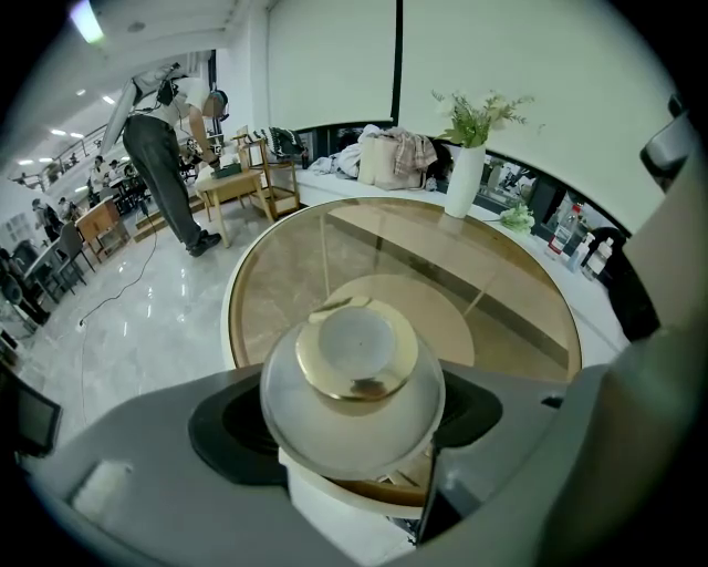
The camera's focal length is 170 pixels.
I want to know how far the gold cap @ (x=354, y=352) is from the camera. 7.0 cm.
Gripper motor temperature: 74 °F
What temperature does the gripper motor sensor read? The gripper motor temperature reads 74 °F.
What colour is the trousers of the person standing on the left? Dark grey or black
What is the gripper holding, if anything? A pale rounded object with a gold top
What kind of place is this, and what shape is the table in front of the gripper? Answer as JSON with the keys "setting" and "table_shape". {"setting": "indoor room", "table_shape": "round"}
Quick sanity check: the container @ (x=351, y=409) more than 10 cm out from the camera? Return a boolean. False
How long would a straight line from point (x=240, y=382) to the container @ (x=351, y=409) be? 5.9 cm.
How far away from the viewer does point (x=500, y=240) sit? 35.3 cm.
